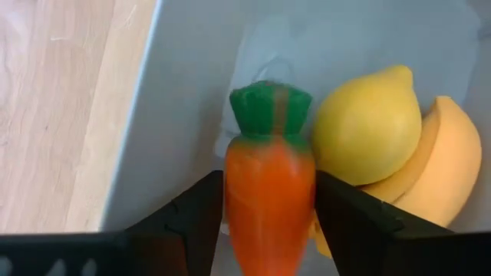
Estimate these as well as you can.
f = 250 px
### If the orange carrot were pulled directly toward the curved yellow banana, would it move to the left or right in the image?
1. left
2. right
2.

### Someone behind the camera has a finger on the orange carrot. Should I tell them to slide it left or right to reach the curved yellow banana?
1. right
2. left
1.

